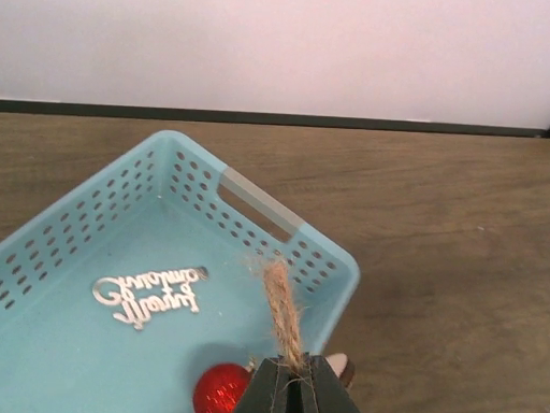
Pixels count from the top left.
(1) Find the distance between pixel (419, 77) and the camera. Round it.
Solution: Approximately 0.59 metres.
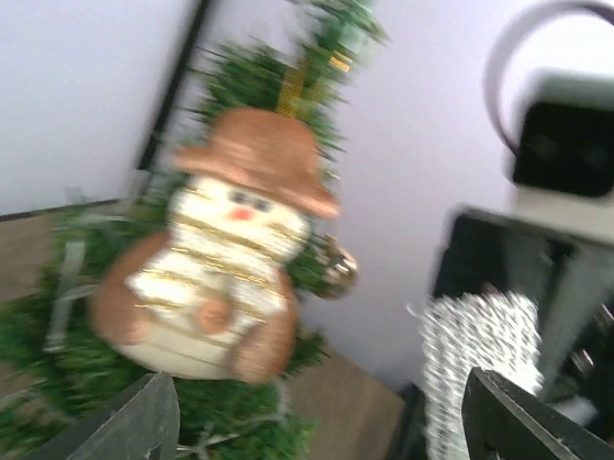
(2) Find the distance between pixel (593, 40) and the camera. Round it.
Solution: Approximately 0.63 metres.
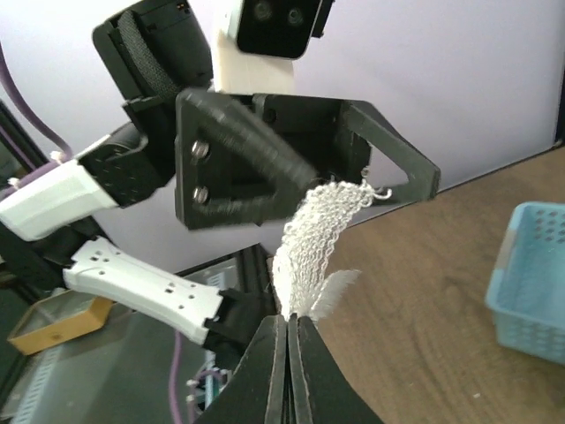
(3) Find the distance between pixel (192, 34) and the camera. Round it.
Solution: Approximately 0.24 metres.
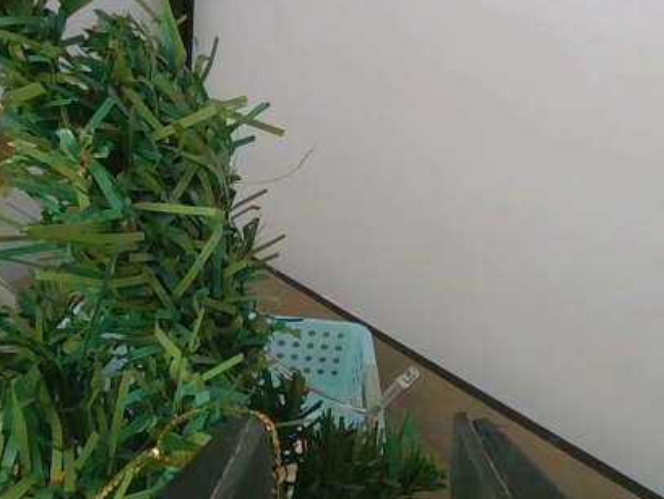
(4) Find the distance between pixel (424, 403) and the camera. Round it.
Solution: Approximately 0.69 metres.
